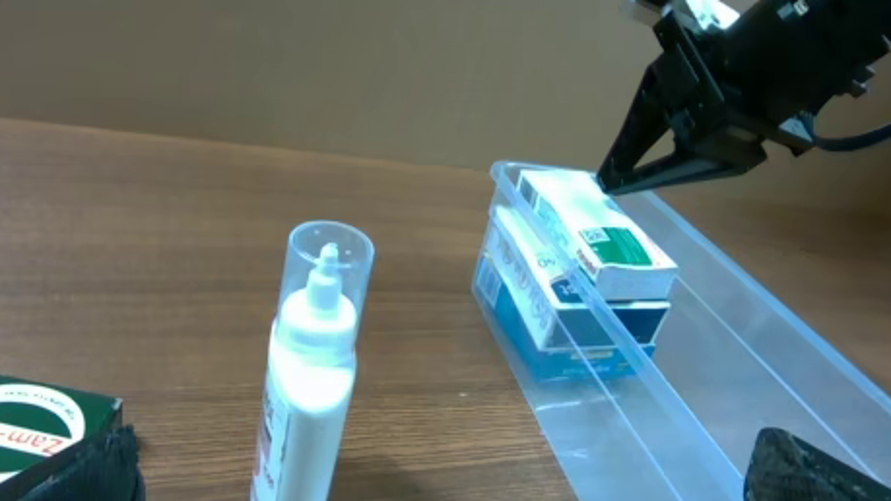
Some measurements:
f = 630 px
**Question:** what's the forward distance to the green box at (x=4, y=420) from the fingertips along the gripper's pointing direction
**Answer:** Estimated 12 cm.

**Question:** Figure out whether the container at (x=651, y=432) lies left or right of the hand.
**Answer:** For the container at (x=651, y=432), it's right.

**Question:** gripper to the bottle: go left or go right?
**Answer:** Left, no doubt.

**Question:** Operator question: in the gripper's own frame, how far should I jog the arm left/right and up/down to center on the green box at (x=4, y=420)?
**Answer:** It's 18 cm left and 11 cm down in the gripper's frame.

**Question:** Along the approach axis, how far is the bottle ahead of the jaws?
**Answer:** Around 10 cm to go.

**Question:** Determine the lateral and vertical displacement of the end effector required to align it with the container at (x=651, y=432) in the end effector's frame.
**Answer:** To center the container at (x=651, y=432) on the tool axis, the gripper moves 9 cm right and 12 cm down.

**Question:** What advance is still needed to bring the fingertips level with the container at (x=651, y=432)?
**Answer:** Around 14 cm forward.

